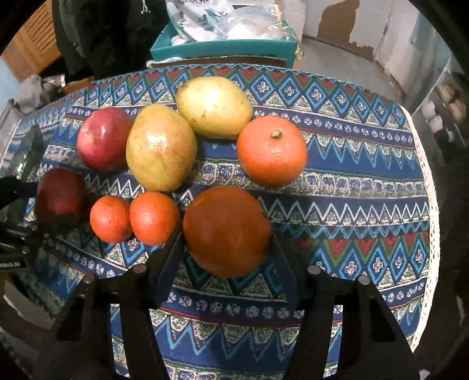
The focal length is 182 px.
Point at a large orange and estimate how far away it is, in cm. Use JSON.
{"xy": [226, 231], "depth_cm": 10.1}
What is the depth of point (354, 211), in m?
0.150
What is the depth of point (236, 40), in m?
0.291
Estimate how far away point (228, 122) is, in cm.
15.2
